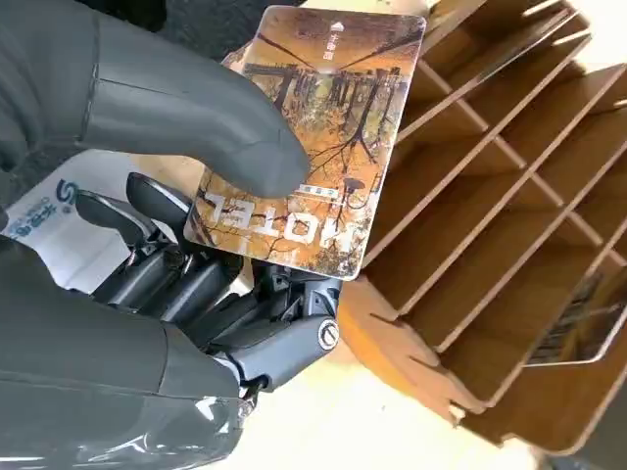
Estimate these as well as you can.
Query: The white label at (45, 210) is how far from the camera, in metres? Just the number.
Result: 0.175
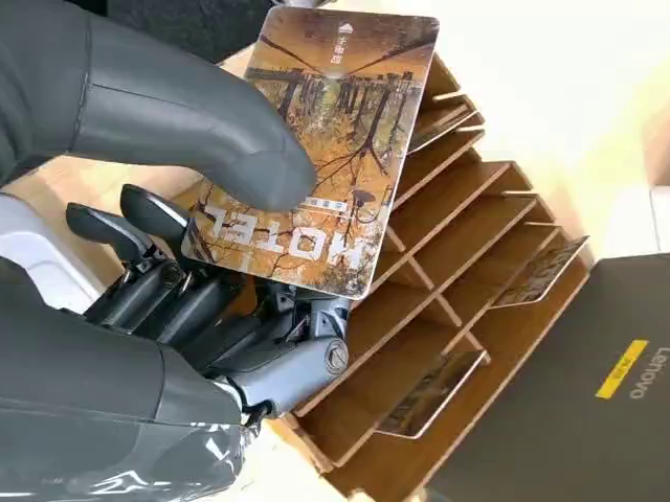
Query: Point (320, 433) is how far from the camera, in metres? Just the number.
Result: 0.227
